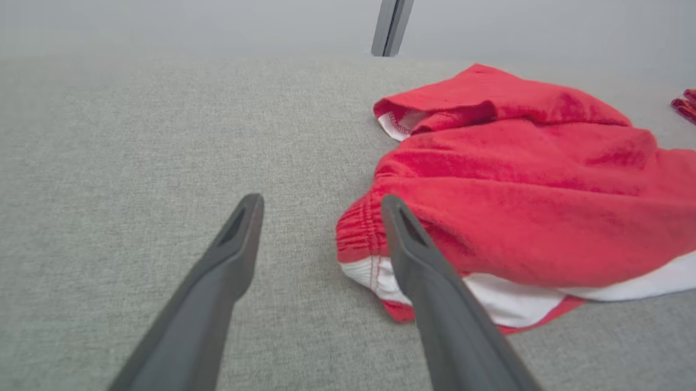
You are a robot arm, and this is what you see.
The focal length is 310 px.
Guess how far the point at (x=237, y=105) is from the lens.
It's 25.1 centimeters away.

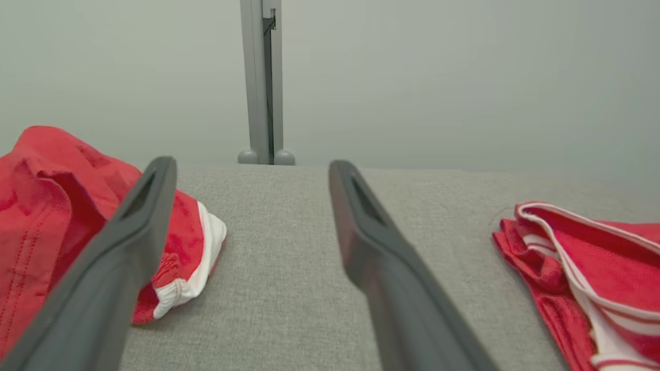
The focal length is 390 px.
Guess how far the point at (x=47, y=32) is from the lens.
It's 60.2 centimeters away.

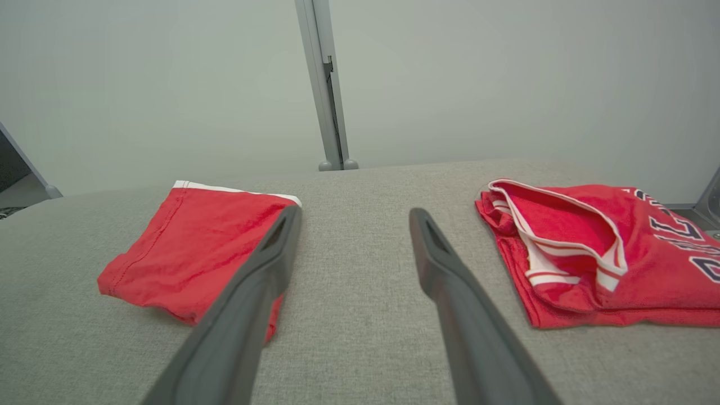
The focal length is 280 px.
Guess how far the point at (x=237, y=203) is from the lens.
It's 29.8 centimeters away.

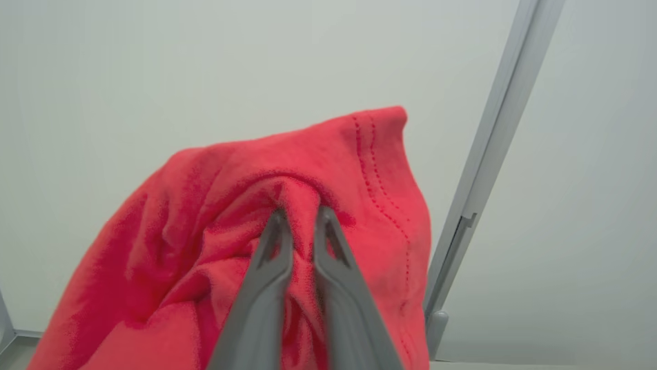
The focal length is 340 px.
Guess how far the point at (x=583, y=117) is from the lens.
It's 62.6 centimeters away.

